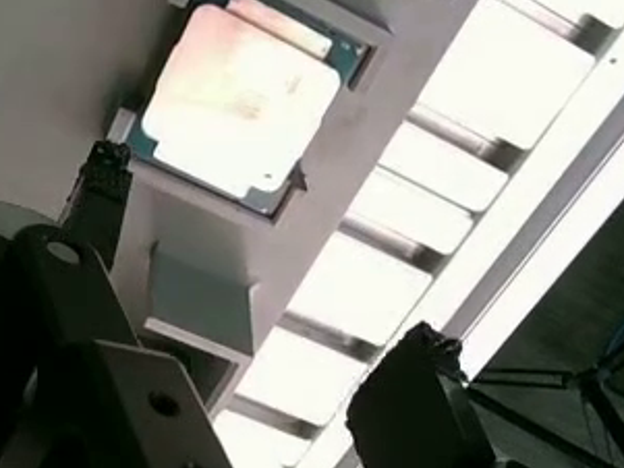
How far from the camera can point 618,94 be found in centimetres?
25.7

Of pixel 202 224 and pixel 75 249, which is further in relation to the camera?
pixel 202 224

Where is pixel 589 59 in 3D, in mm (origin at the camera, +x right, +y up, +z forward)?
(77, 48, 251)

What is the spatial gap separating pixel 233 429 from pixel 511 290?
10.9 centimetres

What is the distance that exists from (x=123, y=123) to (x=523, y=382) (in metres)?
1.099

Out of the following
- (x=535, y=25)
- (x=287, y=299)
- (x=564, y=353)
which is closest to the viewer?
(x=535, y=25)

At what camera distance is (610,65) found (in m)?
0.253

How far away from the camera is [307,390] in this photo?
295mm

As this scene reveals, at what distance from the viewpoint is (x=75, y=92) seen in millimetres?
229

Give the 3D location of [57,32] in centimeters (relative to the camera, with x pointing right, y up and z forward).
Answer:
(-6.9, 5.4, 22.2)

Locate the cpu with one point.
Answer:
(235,96)

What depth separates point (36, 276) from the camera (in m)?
0.100

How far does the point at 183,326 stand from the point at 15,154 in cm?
7.1

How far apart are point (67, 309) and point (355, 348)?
0.665 feet

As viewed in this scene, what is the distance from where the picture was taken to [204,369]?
251 mm

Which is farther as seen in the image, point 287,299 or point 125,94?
point 287,299

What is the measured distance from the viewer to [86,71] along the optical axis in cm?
22.8

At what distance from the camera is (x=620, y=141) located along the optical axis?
26.4 cm
